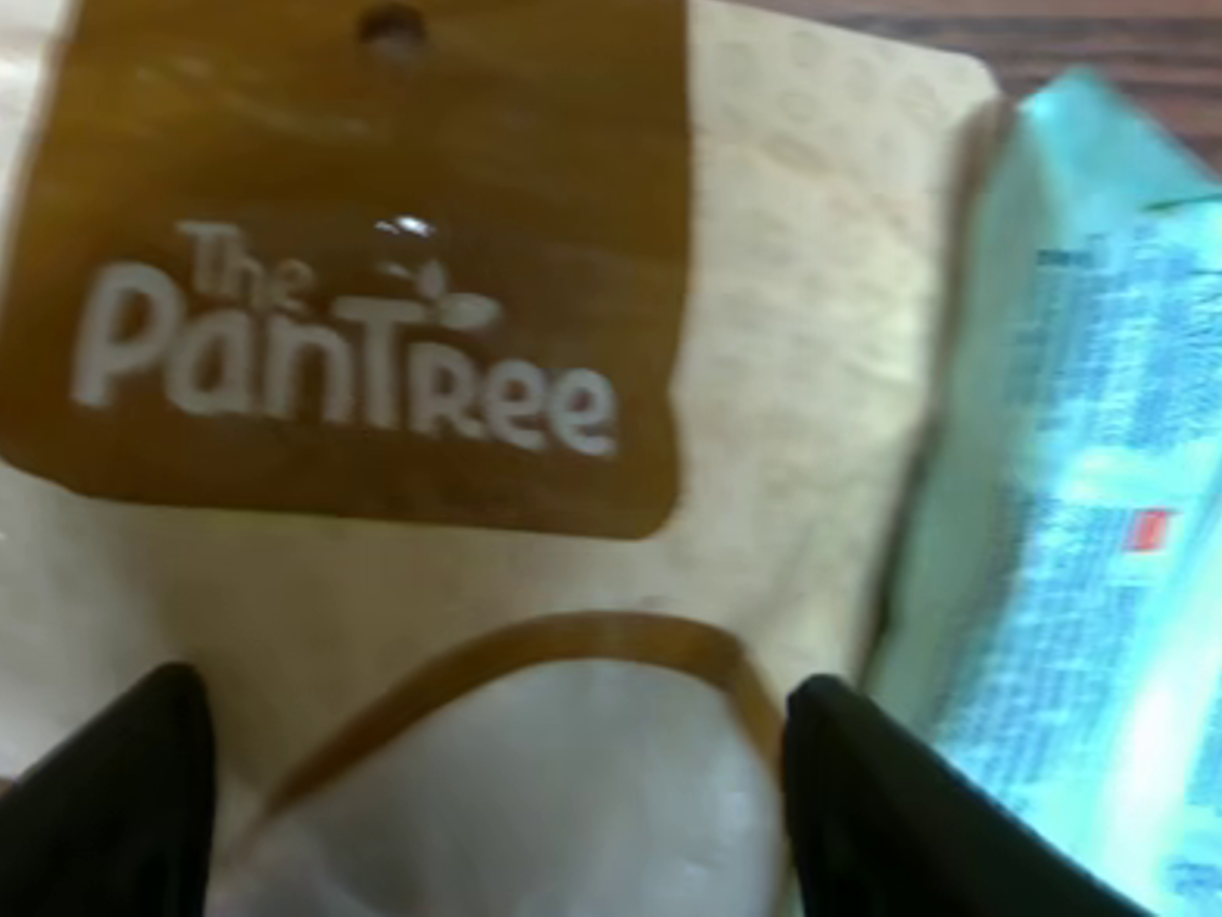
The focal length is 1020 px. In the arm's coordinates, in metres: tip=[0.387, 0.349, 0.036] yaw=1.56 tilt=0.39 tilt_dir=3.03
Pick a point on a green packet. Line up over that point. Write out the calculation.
Green packet: pixel (1204, 656)
Where the gripper would land: (522, 685)
Gap right in the image ≈ 0.076 m
Gap up in the image ≈ 0.000 m
Image right, in the arm's axes = (cos(yaw), sin(yaw)) = (cos(1.56), sin(1.56)) = (0.011, 1.000)
Image up, in the arm's axes = (-sin(yaw), cos(yaw)) = (-1.000, 0.011)
Move = gap right × image right + gap up × image up = 0.076 × (0.011, 1.000) + 0.000 × (-1.000, 0.011) = (0.001, 0.076) m
New position = tip + move = (0.387, 0.349) + (0.001, 0.076) = (0.388, 0.425) m
Length of the move = √(0.001² + 0.076²) = 0.076 m
Lined up before moving (within 0.02 m)? 0.076 ≥ 0.02, so no
